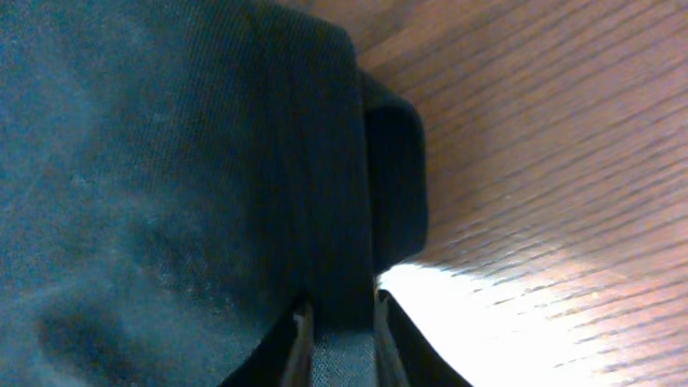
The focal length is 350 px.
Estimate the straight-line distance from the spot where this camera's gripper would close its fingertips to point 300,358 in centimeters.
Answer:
2.7

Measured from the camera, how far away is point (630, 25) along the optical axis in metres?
0.086

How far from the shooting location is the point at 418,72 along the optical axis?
9.8cm

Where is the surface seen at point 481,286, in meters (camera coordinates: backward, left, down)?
(-0.108, -0.044, 0.029)

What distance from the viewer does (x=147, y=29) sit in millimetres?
105

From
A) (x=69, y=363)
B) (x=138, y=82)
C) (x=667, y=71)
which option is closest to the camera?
(x=667, y=71)

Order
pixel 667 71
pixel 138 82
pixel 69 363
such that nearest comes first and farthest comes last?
pixel 667 71
pixel 138 82
pixel 69 363

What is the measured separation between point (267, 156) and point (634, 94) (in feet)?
0.329

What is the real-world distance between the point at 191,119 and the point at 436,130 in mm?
73

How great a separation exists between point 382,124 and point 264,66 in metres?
0.038

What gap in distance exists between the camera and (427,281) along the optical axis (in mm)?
111

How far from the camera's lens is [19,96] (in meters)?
0.121

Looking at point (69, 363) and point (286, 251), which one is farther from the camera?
point (69, 363)

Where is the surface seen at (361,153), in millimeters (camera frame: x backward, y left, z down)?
(-101, -6, -11)

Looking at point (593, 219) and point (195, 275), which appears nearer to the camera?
point (593, 219)

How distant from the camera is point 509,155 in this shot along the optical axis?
98mm

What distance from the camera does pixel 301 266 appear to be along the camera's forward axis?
0.365ft

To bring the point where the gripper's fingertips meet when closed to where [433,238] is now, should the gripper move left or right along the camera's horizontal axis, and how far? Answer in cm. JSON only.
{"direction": "right", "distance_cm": 2.9}

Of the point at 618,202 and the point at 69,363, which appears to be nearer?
the point at 618,202

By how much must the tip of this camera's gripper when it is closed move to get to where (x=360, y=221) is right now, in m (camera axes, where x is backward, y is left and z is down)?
(-0.010, -0.006, -0.026)

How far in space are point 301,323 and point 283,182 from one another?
46 mm

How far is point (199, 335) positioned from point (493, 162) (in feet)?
0.377

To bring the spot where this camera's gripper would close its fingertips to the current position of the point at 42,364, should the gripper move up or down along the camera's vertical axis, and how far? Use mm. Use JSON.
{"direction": "down", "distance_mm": 36}

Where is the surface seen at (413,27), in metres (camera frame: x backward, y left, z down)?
(-0.096, -0.020, -0.045)

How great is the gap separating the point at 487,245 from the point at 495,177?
21mm

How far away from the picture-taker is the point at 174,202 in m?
0.114

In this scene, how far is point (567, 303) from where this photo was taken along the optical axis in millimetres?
104
